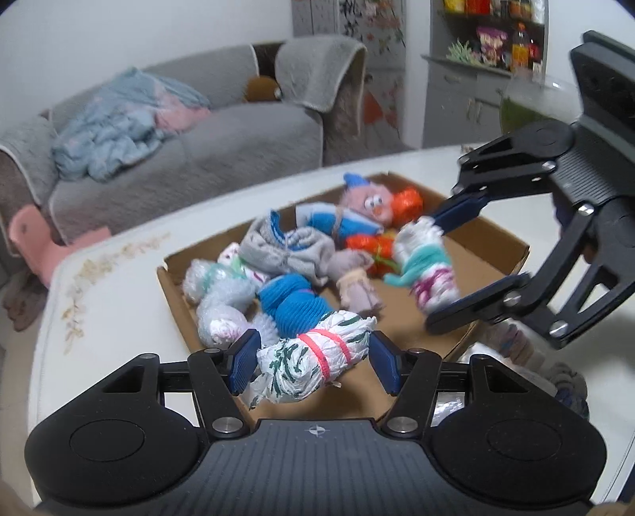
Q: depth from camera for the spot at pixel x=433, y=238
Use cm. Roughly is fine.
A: About 16 cm from the camera.
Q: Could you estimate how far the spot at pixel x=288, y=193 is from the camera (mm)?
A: The depth is 459 mm.
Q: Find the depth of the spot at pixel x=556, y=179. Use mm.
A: The camera is 117 mm from the spot at pixel x=556, y=179.
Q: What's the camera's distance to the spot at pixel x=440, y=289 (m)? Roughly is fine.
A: 0.14 m or so.
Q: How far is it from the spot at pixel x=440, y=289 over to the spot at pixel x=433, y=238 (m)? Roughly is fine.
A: Around 0.03 m.
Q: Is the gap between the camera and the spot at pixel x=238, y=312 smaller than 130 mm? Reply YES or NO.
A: NO.
